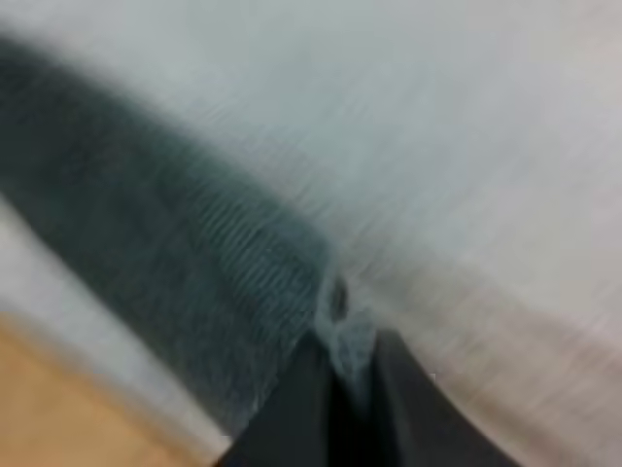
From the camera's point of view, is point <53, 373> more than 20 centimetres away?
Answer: Yes
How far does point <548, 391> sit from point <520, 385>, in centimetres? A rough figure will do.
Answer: Roughly 2 centimetres
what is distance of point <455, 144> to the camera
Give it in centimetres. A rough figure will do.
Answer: Roughly 45 centimetres
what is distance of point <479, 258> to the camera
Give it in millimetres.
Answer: Roughly 425 millimetres
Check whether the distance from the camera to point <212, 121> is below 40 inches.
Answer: Yes
